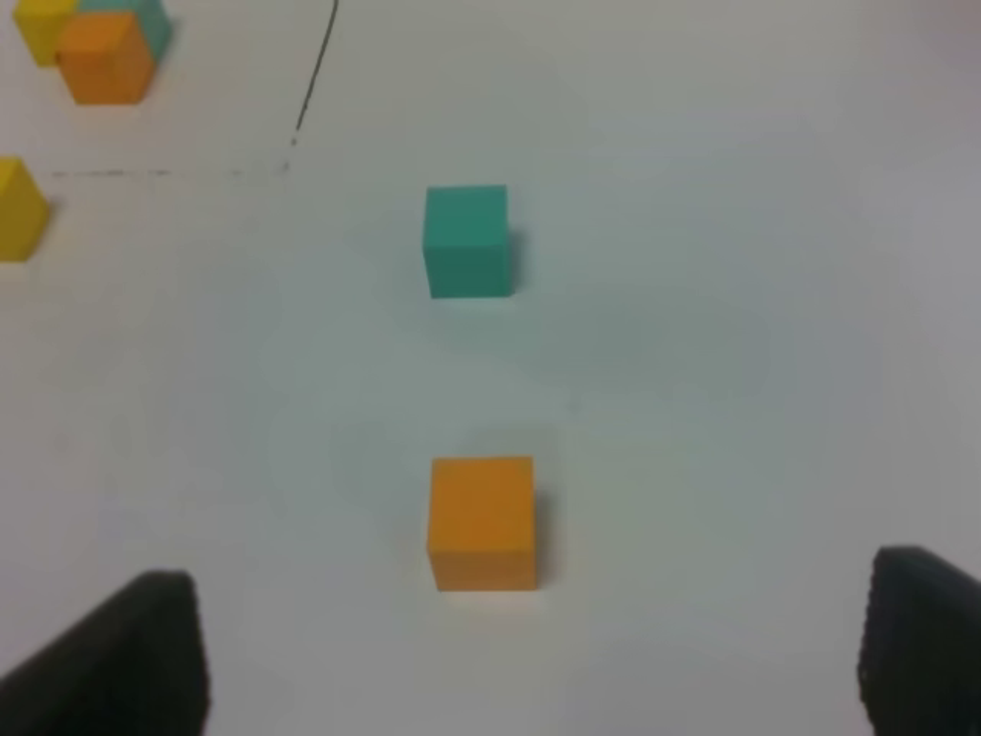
### Trimming the picture strip by strip from its top, does the orange cube near column 483, row 522 survive longer than the teal cube near column 468, row 241?
yes

### Turn the image a quarter turn counterclockwise. Which of the teal cube near column 468, row 241 or the orange cube near column 483, row 522 would then be further left?
the teal cube

